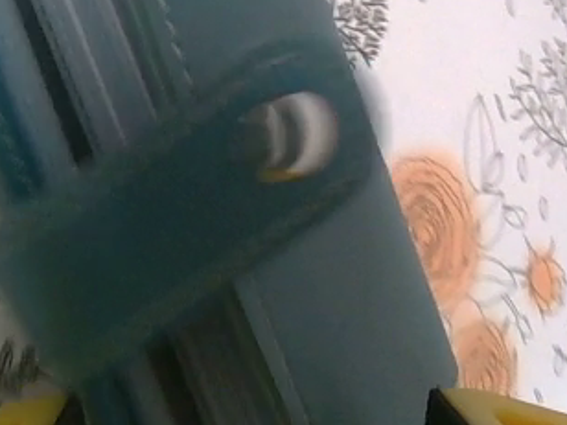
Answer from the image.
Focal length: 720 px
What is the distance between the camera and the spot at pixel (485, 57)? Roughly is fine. 20 centimeters
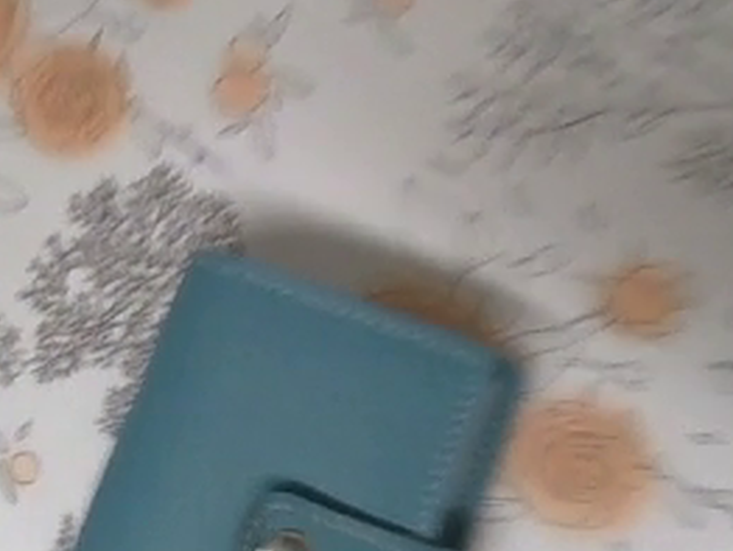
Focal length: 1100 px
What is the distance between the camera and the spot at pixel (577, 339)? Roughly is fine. 24 centimeters
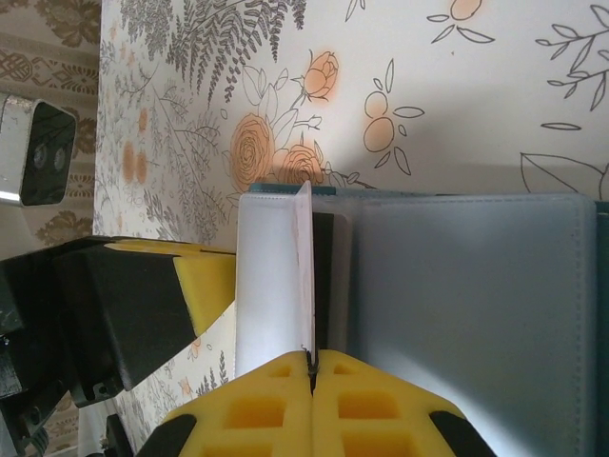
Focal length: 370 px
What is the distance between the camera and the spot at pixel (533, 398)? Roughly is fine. 8 centimeters
